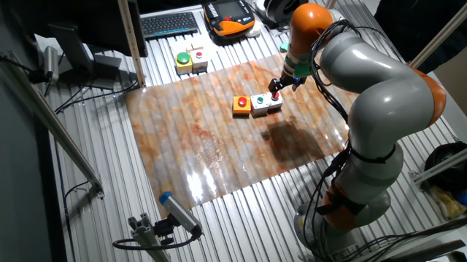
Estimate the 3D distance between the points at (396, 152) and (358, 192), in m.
0.157
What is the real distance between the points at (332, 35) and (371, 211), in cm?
53.2
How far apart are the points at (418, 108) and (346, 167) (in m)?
0.275
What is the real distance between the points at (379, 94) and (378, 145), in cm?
11.8
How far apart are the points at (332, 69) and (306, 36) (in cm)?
17.2
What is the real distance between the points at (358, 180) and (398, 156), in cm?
12.1
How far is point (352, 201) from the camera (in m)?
0.907
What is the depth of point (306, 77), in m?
1.269
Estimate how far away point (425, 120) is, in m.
0.713
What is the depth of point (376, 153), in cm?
76.7
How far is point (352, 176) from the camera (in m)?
0.889
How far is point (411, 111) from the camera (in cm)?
69.5
